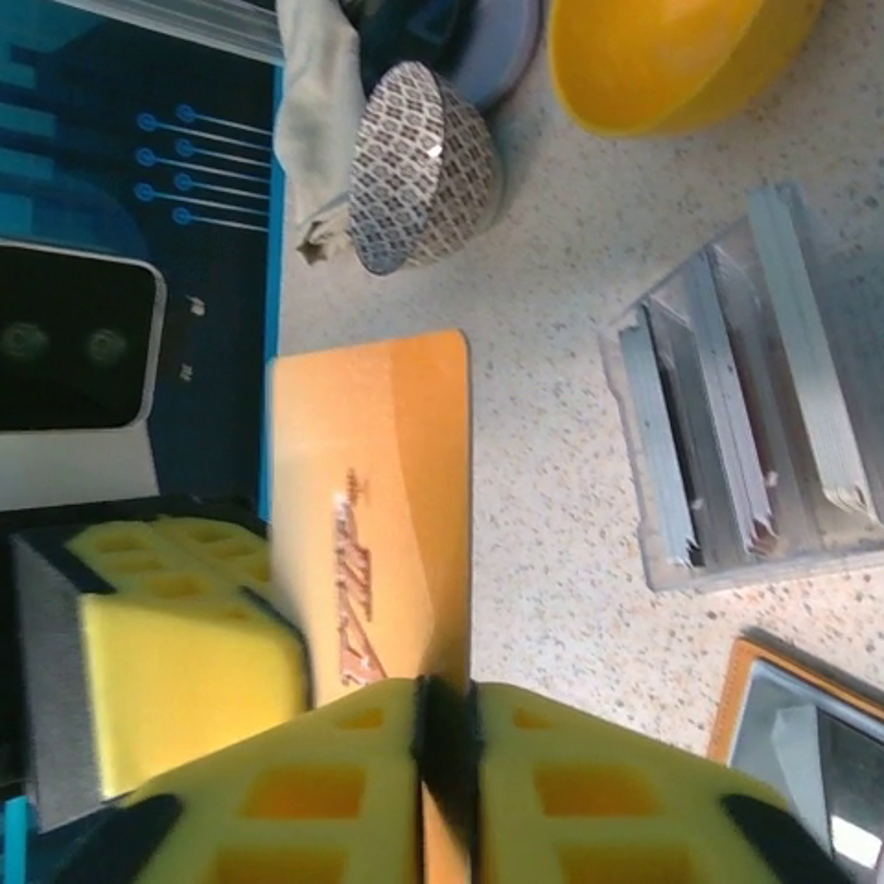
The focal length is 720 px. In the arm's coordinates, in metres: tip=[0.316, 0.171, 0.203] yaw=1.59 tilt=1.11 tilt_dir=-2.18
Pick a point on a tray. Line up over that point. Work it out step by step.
Tray: pixel (767, 395)
Where the gripper would land: (448, 717)
Error right in the image ≈ -0.051 m, ignoring height (the point only appears right of the landing spot because of the viewpoint)
Error up in the image ≈ 0.062 m
Image right, in the arm's axes = (cos(yaw), sin(yaw)) = (cos(1.59), sin(1.59)) = (-0.019, 1.000)
Image up, in the arm's axes = (-sin(yaw), cos(yaw)) = (-1.000, -0.019)
Move = error right * image right + error up * image up = -0.051 * (-0.019, 1.000) + 0.062 * (-1.000, -0.019) = (-0.061, -0.052) m
New position = tip + move = (0.316, 0.171) + (-0.061, -0.052) = (0.255, 0.119) m
Distance to move = sqrt((-0.061)^2 + (-0.052)^2) = 0.080 m
Lined up before the move (within 0.02 m)? 0.080 >= 0.02, so no
